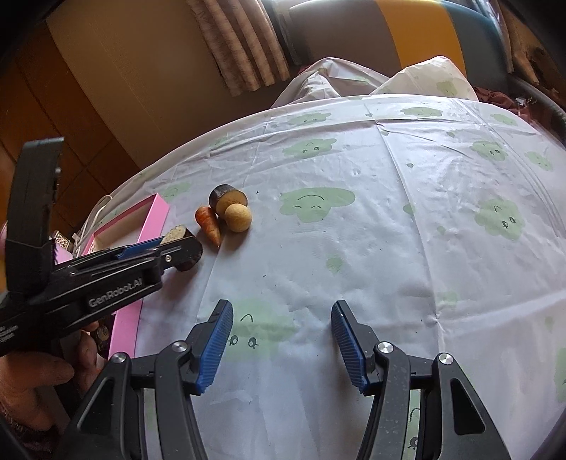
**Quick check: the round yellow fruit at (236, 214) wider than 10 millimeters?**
yep

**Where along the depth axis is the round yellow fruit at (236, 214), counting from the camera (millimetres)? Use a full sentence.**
The estimated depth of the round yellow fruit at (236, 214) from the camera is 184 millimeters.

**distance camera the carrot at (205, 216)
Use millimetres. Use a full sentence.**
Measured from the camera, the carrot at (205, 216) is 205 millimeters away.

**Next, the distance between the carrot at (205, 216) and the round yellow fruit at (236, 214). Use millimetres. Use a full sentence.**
The estimated distance from the round yellow fruit at (236, 214) to the carrot at (205, 216) is 42 millimeters.

